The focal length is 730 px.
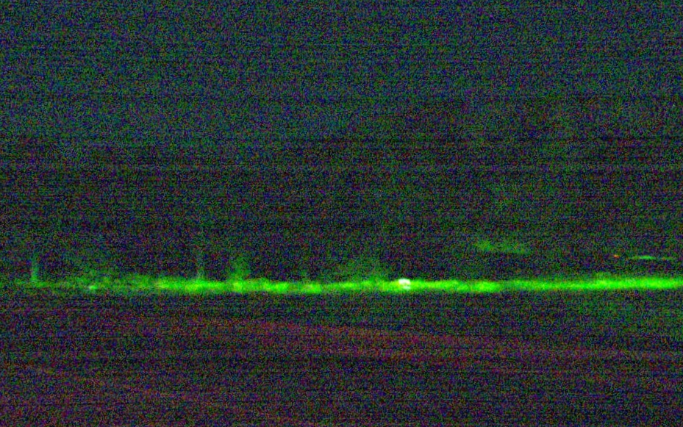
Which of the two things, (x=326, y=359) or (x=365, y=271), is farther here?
(x=365, y=271)

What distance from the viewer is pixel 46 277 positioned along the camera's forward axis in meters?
78.0

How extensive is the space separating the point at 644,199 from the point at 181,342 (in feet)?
173

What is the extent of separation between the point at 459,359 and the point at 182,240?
60.7 meters

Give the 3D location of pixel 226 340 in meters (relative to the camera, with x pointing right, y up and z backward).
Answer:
(-1.48, -1.60, -9.45)

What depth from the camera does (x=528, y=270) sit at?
196 ft

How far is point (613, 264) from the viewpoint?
158 feet

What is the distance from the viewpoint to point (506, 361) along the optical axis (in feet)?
21.3

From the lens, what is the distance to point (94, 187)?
259 feet

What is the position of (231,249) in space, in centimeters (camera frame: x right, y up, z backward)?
(-900, -297, -6120)

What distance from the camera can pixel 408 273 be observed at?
57.5m

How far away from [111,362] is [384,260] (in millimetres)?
52355

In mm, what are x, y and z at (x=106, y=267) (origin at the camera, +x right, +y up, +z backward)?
(-22813, -5158, -72559)

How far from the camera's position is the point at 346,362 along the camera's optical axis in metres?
9.30

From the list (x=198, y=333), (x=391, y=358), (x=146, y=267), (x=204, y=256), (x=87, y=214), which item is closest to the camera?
(x=391, y=358)

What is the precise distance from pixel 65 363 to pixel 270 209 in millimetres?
54559

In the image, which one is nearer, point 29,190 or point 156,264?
point 29,190

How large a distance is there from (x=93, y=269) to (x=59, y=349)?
62.9 meters

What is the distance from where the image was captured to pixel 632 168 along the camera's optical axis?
5461cm

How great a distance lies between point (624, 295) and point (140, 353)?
2447 centimetres

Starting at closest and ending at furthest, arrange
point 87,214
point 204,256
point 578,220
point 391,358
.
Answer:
point 391,358
point 578,220
point 204,256
point 87,214

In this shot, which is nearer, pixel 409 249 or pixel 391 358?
pixel 391 358

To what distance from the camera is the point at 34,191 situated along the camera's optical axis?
65.4m
